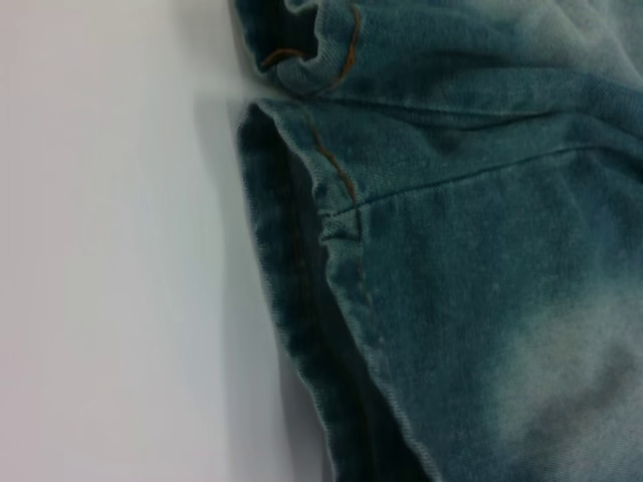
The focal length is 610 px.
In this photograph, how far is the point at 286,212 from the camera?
194 mm

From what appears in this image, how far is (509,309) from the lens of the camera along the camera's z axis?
0.766ft

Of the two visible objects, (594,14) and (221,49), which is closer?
(221,49)

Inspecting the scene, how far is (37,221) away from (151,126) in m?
0.04

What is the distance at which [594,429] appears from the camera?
0.25 metres

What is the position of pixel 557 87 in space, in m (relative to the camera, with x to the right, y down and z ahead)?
(0.097, -0.063, 0.249)

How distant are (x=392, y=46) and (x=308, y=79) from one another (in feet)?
0.10

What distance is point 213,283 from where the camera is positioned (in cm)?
18.1

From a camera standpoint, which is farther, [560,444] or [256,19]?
[560,444]

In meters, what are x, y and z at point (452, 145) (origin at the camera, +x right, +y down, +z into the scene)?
(0.050, -0.036, 0.225)

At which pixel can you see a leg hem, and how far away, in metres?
(337, 201), 0.191 metres

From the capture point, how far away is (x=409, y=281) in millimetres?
206

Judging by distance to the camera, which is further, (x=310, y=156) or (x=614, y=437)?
(x=614, y=437)

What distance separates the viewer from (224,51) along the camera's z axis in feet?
0.64

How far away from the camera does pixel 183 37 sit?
0.621ft

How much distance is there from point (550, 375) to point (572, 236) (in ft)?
0.19

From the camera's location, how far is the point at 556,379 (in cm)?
24.2
